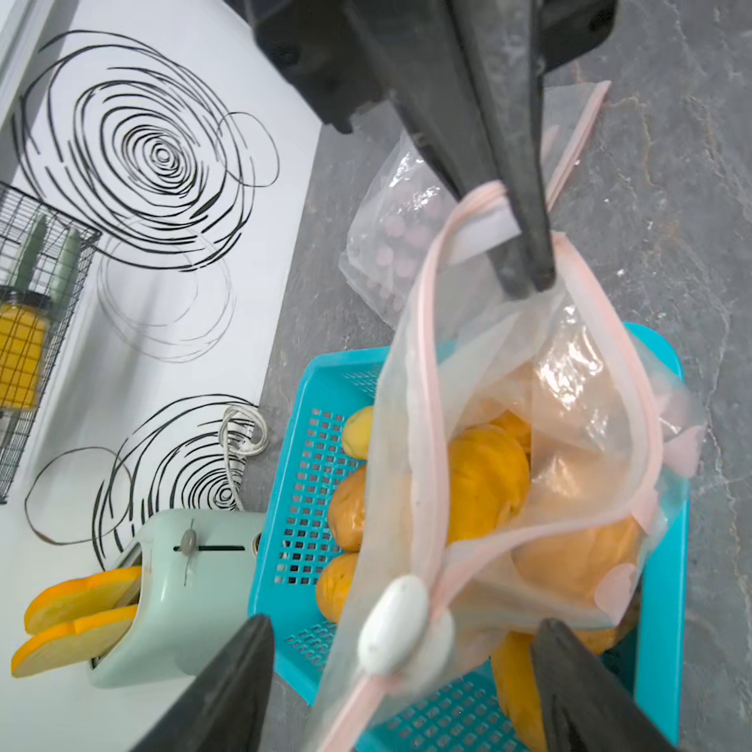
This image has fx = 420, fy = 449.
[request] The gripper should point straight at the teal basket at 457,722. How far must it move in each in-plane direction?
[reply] 31 millimetres right / 215 millimetres down
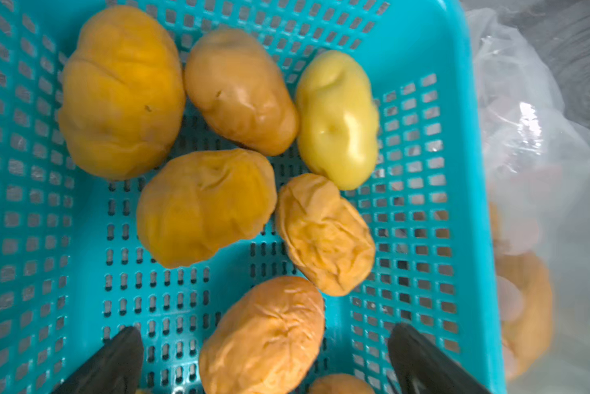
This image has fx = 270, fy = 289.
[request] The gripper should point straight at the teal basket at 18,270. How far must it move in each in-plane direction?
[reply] 113 millimetres left / 1 millimetre up
